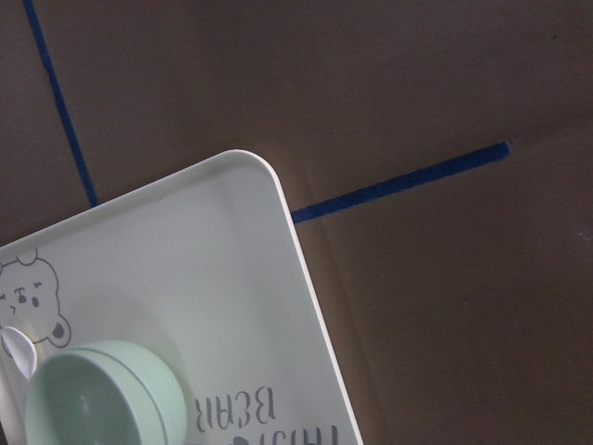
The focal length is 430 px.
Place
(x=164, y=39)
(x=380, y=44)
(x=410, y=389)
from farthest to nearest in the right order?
(x=164, y=39) > (x=410, y=389) > (x=380, y=44)

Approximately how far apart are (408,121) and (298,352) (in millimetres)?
185

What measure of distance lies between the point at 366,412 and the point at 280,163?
0.19 meters

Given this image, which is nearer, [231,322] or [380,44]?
[380,44]

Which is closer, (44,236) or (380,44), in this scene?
(380,44)

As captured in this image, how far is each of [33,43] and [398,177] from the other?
1.129 feet

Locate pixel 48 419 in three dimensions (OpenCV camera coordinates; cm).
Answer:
(-19.9, 16.0, 34.2)

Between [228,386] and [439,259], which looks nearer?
[439,259]

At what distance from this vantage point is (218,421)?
360mm

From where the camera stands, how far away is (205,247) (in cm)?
34.3

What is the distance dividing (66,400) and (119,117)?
0.23 meters

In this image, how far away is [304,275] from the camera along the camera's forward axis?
1.017 feet

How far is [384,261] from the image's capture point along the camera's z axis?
11.62 inches

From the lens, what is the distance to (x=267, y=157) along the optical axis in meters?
0.32

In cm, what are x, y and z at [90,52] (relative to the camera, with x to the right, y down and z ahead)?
(-17.4, -14.2, 36.0)

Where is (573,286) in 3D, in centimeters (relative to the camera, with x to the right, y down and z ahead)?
(16.7, 3.9, 25.7)

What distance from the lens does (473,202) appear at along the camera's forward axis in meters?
0.27

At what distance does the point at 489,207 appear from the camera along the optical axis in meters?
0.27

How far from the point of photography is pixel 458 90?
26.5cm

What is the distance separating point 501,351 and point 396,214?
0.365 feet

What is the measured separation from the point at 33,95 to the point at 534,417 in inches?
18.71

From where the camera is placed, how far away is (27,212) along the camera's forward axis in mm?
411

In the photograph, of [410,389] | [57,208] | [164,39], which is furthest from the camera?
[57,208]
